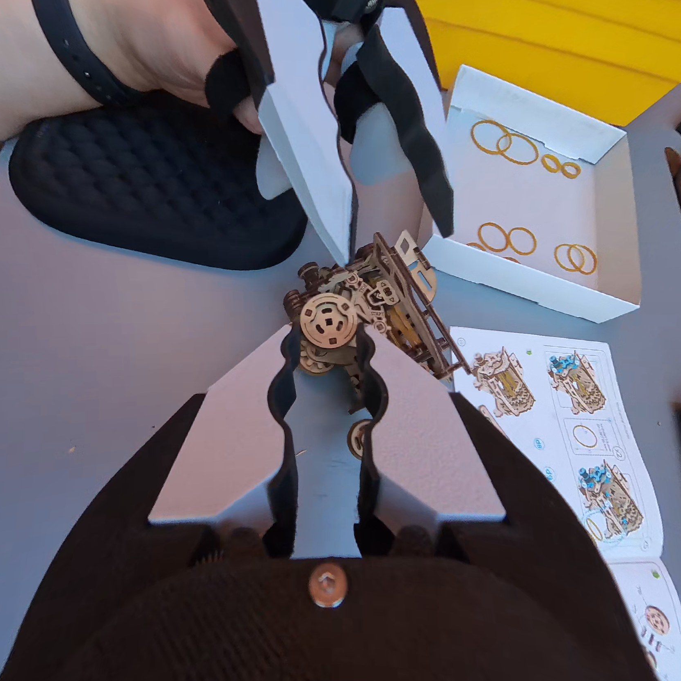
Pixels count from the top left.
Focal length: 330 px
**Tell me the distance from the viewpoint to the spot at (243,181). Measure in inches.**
9.0

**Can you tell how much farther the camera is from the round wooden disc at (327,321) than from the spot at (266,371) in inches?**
2.0

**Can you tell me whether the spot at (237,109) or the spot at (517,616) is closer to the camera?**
spot at (517,616)

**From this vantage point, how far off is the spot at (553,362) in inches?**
10.2

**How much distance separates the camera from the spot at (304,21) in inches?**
5.0

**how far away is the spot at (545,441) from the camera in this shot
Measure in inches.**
9.1

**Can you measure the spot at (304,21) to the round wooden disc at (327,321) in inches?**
4.4

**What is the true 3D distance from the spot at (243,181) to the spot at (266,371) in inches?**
7.0

